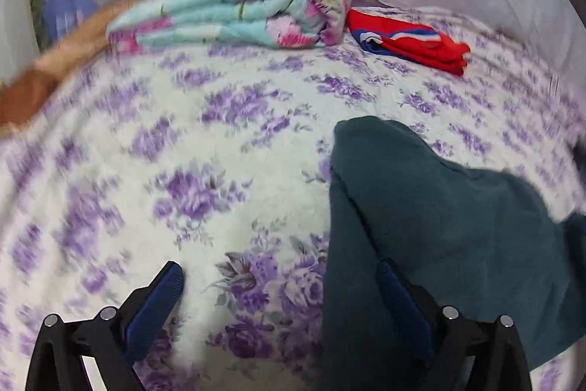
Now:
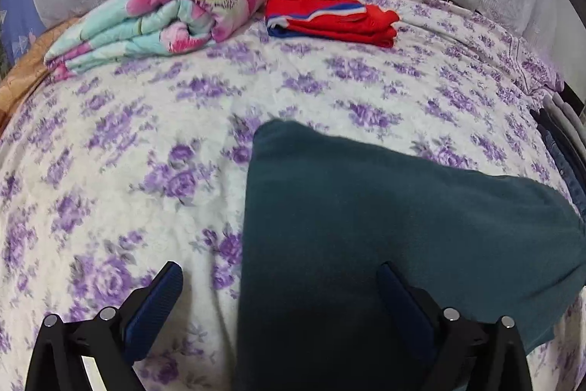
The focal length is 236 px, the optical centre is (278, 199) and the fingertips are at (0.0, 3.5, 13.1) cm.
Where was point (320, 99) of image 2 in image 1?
[439, 121]
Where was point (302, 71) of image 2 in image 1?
[411, 90]
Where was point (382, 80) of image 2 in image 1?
[470, 109]
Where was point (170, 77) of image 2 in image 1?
[294, 69]
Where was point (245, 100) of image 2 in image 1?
[380, 108]
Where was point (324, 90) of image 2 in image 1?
[436, 113]
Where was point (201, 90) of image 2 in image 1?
[342, 90]
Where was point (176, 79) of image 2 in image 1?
[304, 72]
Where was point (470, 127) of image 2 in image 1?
[532, 159]
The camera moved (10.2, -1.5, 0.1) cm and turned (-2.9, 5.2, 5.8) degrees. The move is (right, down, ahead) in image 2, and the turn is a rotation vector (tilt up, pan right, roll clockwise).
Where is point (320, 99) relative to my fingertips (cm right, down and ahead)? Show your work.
Match in image 1: (439, 121)
Lens distortion: too large to triangulate
Depth by eye ≈ 20.9 cm
Right of the camera ≈ 4.1 cm
Down from the camera ≈ -9.6 cm
Offset = (right, down, depth) - fingertips = (4.1, -9.6, 20.9) - (0.0, 3.5, 13.1) = (4.1, -13.1, 7.8) cm
Would closing now pinch that exact spot? no
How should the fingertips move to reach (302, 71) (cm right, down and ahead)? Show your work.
Match in image 1: (411, 90)
Lens distortion: too large to triangulate
Depth by eye ≈ 24.0 cm
Right of the camera ≈ 2.8 cm
Down from the camera ≈ -14.6 cm
Offset = (right, down, depth) - fingertips = (2.8, -14.6, 24.0) - (0.0, 3.5, 13.1) = (2.8, -18.1, 10.9) cm
Would closing now pinch that exact spot? no
